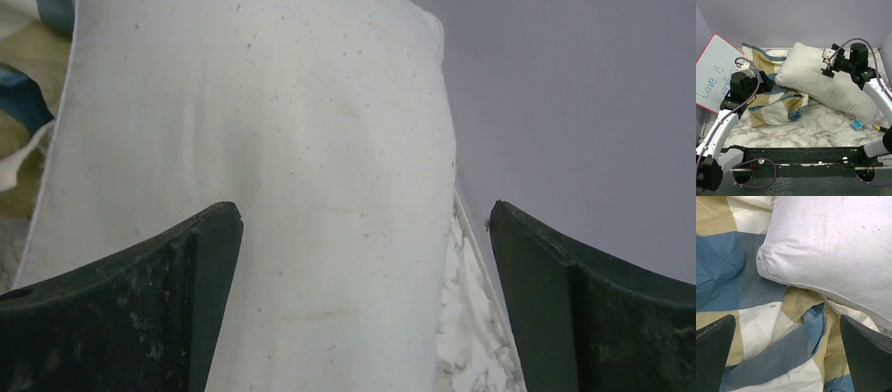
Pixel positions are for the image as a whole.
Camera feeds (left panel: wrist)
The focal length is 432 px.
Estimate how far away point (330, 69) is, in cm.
26.9
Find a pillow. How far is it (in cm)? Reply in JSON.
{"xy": [253, 174], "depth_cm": 23.5}
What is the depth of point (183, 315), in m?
0.105
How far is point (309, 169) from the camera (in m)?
0.251
